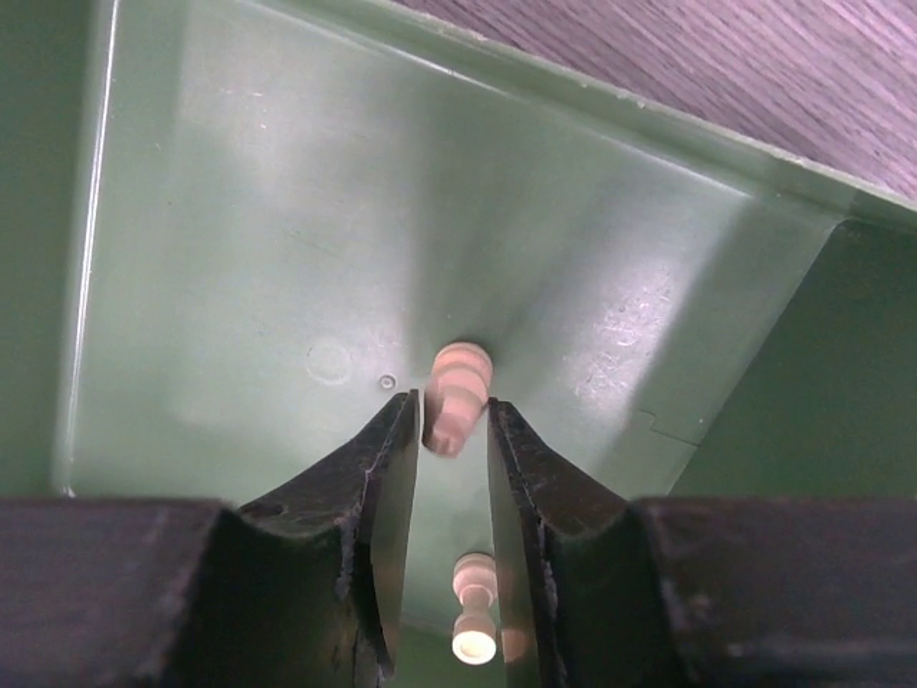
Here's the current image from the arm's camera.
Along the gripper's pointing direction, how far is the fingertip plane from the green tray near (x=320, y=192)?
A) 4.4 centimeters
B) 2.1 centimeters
A)
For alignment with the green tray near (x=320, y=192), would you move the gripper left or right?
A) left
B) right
A)
